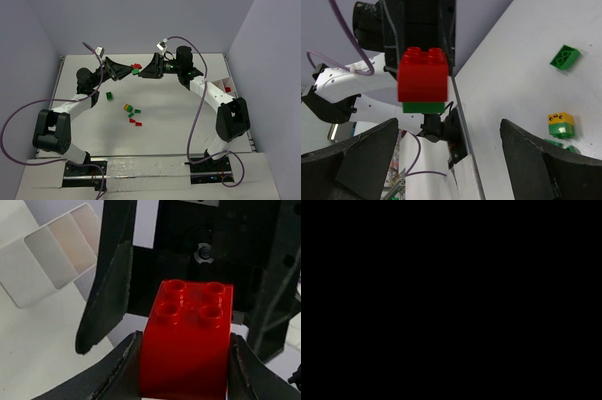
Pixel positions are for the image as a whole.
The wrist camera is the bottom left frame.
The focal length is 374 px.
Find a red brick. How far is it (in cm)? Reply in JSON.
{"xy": [187, 342], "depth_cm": 13.1}
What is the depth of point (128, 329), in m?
0.855
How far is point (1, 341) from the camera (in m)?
0.506
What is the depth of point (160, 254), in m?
0.254
